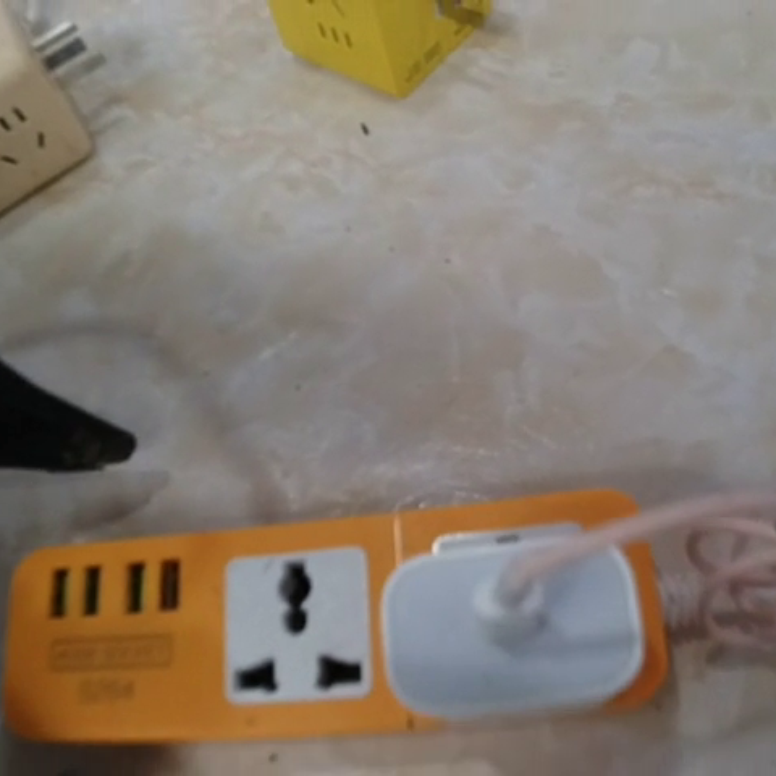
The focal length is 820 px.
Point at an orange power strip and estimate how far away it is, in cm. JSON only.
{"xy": [123, 645], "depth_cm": 18.2}
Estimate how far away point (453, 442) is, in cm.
22.7
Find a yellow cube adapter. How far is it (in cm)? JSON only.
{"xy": [385, 44], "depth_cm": 26.2}
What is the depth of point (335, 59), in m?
0.288
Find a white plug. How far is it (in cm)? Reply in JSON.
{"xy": [23, 136], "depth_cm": 27.1}
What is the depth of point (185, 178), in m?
0.286
